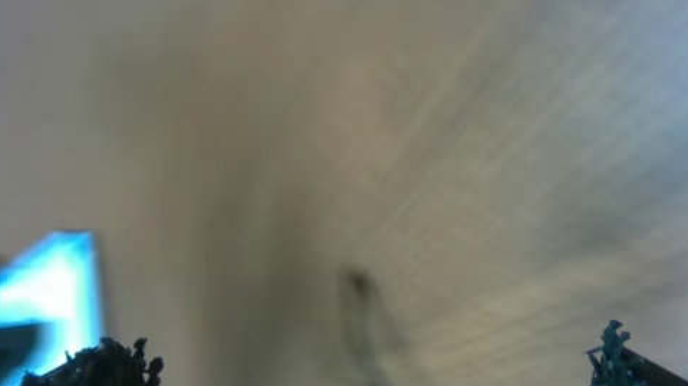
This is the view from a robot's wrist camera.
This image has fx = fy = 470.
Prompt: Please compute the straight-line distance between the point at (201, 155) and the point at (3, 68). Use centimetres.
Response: 19.7 cm

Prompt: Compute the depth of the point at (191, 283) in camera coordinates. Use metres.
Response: 0.599 m

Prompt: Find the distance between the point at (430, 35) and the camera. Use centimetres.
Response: 26.3 cm

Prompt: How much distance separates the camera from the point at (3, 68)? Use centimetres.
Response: 45.0 cm

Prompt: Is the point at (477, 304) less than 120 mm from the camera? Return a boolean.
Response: False

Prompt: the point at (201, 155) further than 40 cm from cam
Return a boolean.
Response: True

